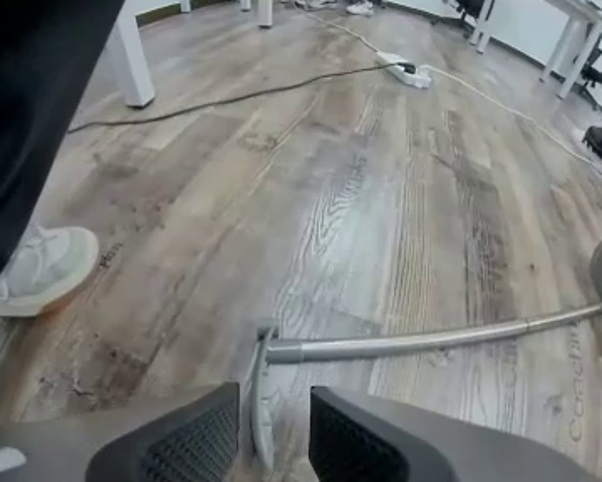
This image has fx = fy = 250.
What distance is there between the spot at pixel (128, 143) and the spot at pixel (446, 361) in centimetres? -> About 58.6 cm.
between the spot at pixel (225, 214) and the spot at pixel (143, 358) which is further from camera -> It would be the spot at pixel (225, 214).
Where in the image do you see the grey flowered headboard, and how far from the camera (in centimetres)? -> I can't find the grey flowered headboard in this picture.
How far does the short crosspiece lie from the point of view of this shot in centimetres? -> 18.8 cm or so.
